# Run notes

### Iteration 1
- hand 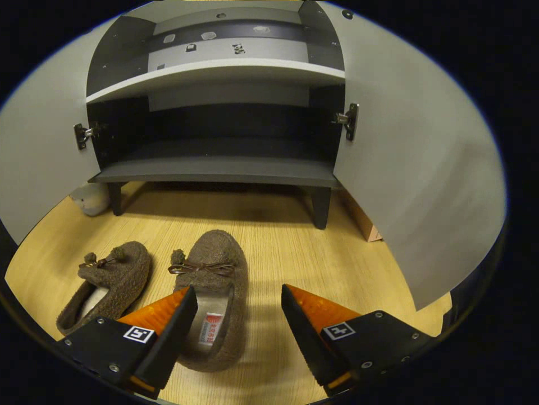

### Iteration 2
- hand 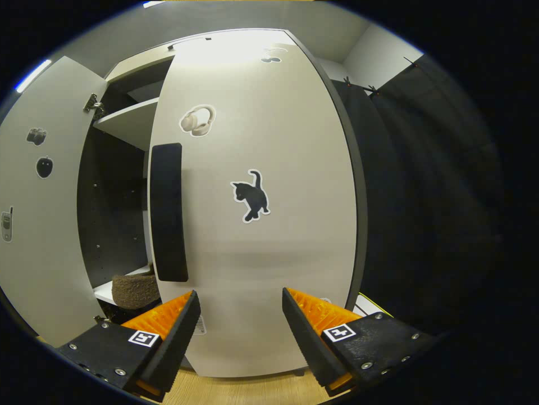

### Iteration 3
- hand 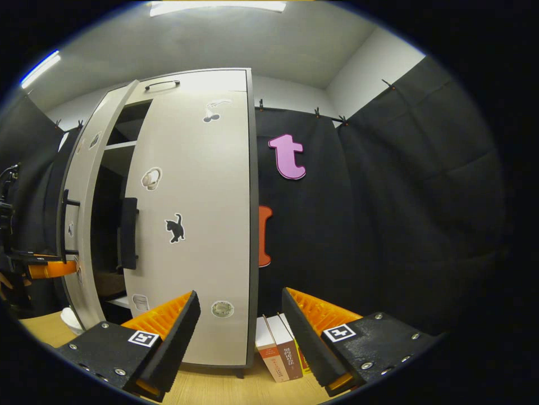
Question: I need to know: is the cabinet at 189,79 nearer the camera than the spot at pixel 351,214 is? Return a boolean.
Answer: true

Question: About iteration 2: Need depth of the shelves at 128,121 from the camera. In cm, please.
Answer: 29.4

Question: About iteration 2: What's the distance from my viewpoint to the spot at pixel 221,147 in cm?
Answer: 17.1

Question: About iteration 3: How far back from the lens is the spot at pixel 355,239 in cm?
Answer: 96.8

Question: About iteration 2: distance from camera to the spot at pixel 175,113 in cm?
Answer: 16.6

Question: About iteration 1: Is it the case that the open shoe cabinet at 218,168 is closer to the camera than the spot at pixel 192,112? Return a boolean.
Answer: true

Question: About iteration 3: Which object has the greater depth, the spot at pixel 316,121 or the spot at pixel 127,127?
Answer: spot at pixel 316,121

